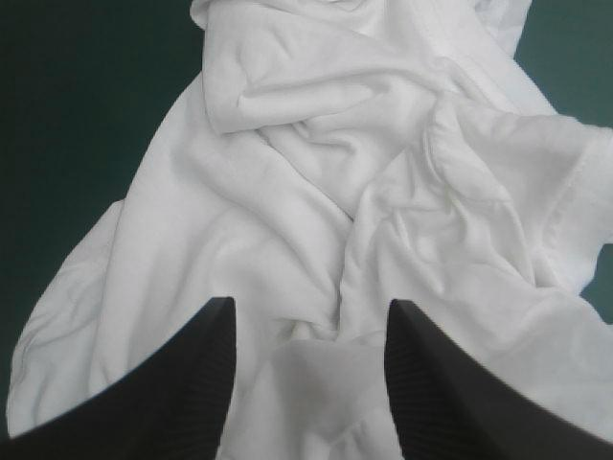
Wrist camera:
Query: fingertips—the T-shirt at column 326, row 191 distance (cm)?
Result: 10.1 cm
